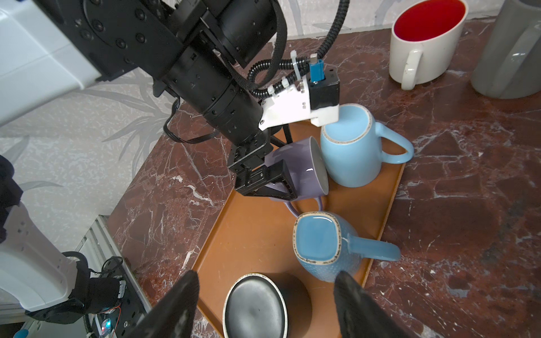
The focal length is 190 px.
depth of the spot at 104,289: 0.404 m
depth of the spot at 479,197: 0.233 m
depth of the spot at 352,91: 0.378 m
